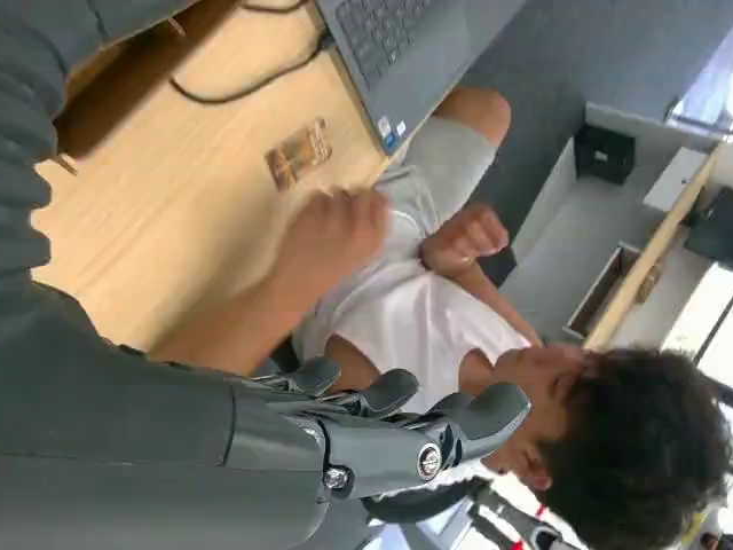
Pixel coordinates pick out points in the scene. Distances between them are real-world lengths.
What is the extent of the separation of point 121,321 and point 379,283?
0.369 meters

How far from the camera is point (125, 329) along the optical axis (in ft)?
1.647

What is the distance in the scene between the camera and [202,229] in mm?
521

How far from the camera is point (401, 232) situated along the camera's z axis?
0.825 metres

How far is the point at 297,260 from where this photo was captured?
0.511m

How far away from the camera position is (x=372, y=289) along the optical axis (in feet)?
2.440

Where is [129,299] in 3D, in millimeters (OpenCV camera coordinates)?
(-233, 24, 493)

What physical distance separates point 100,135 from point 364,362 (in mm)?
474

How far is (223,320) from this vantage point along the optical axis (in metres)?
0.523

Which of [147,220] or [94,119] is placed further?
[147,220]

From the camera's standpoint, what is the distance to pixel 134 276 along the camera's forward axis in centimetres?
48.7

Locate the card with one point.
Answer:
(298, 152)

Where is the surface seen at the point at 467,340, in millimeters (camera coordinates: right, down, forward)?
(149, 96, 722)

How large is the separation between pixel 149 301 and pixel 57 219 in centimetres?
12.6

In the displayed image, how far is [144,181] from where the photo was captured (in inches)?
17.79

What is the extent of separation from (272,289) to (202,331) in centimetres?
8.8

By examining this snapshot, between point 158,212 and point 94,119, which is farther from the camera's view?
point 158,212
